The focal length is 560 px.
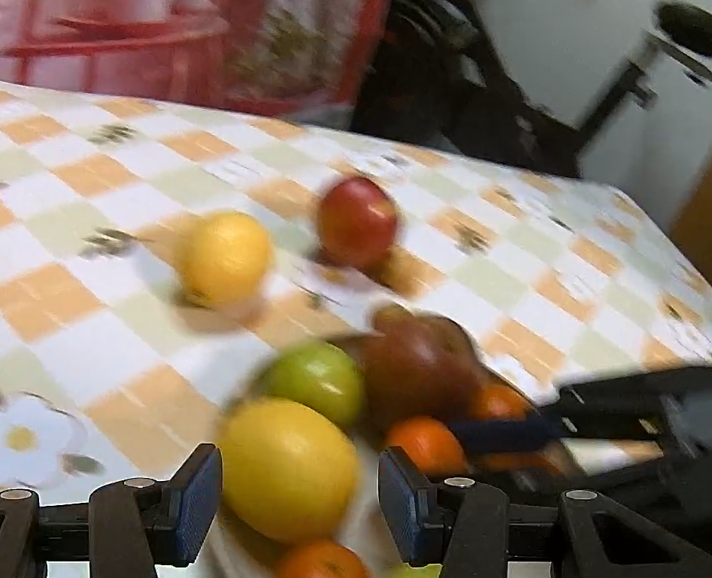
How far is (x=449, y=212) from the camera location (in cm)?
51.5

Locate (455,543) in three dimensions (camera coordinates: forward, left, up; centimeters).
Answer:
(8.0, -1.6, -3.9)

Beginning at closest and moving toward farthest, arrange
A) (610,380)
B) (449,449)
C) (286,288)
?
(449,449)
(610,380)
(286,288)

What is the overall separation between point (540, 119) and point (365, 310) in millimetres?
1030

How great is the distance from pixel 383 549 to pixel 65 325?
207 mm

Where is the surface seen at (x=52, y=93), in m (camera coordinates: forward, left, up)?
(0.509, 0.314, 0.214)

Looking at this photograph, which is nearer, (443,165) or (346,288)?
(346,288)

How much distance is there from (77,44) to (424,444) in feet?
2.84

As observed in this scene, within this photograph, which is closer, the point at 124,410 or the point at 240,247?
the point at 124,410

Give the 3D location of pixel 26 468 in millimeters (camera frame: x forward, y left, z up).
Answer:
(212, 147, -80)

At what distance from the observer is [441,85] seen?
1402mm

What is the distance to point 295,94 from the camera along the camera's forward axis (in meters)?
1.29

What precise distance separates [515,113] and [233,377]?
45.06 inches

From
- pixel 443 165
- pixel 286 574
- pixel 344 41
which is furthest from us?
pixel 344 41

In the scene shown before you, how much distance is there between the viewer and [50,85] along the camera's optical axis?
2.561ft

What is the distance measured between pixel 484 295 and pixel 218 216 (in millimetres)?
213

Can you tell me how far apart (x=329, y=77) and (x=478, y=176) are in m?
0.86

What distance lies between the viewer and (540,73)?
148.2cm

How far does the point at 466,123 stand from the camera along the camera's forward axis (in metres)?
1.45

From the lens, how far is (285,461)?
199mm

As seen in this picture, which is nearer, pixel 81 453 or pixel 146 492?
pixel 146 492

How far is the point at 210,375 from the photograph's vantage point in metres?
0.29

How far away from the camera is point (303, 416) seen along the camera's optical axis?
218 mm
